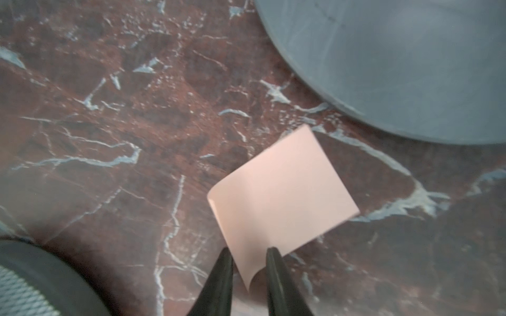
### Please check if the pink sticky note's width goes beyond 0.05 meters. Reply YES or NO.
YES.

### How much distance separates the camera from the pink sticky note?
0.096 meters.

